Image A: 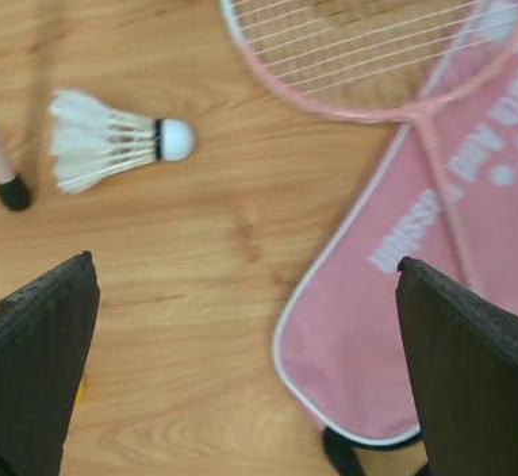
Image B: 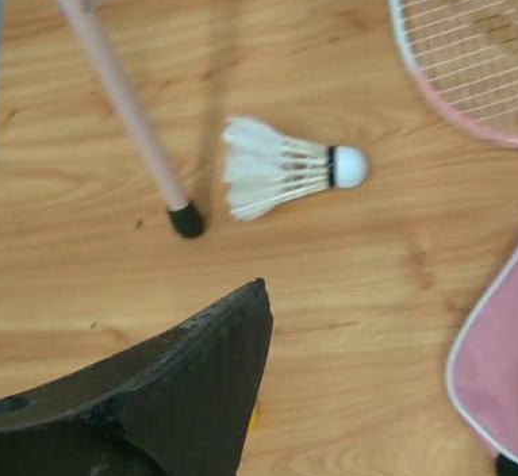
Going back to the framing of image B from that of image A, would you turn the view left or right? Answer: left
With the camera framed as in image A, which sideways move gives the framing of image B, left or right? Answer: left
